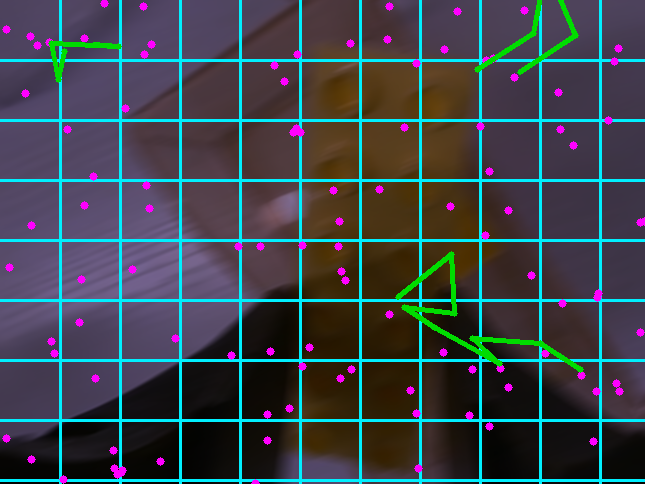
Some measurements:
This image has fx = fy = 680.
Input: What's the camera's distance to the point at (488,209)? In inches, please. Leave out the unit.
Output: 9.3
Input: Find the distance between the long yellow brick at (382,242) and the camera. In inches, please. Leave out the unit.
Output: 5.4
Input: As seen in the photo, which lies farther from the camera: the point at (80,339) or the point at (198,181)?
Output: point at (80,339)
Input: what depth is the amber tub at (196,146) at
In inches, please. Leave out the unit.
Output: 9.5
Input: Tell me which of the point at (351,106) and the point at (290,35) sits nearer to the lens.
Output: point at (351,106)
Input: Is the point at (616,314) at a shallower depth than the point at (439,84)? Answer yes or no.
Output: No
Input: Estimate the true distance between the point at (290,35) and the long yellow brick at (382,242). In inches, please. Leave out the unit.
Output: 3.4
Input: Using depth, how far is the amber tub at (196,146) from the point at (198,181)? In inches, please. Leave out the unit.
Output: 0.9
